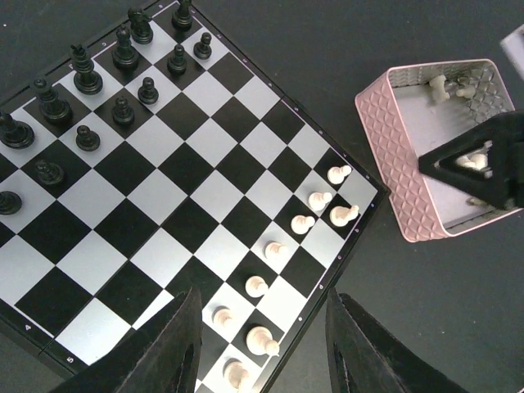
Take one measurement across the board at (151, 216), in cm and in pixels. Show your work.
Real size ~ 28.0 cm
Edge pixels: (17, 90), (292, 349)
Size in the image = sqrt((292 - 17)**2 + (349 - 90)**2) = 378 px
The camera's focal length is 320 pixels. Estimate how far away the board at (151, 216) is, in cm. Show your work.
Depth = focal length * real size / size in the image = 320 * 28.0 / 378 = 23.7 cm
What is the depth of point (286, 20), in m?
0.34
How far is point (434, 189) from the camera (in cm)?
35.5
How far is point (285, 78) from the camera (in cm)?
32.4
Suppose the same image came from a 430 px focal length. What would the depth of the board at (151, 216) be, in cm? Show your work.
Depth = focal length * real size / size in the image = 430 * 28.0 / 378 = 31.9 cm
